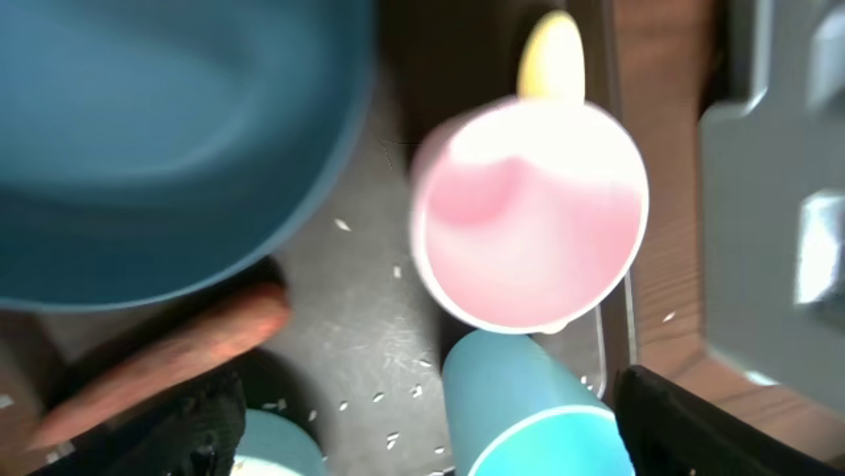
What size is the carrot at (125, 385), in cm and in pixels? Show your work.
Real size ≈ 12.7 cm
Opposite edges: (33, 436), (285, 298)
Size in pixels = √((285 − 33)² + (436 − 298)²) = 287 px
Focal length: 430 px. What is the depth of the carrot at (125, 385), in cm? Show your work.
Depth = focal length × real size / size in pixels = 430 × 12.7 / 287 = 19.0 cm
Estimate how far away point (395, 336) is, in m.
0.23
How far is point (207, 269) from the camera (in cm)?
15.8
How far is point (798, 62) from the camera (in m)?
0.17
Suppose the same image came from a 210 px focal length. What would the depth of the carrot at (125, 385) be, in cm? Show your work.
Depth = focal length × real size / size in pixels = 210 × 12.7 / 287 = 9.3 cm
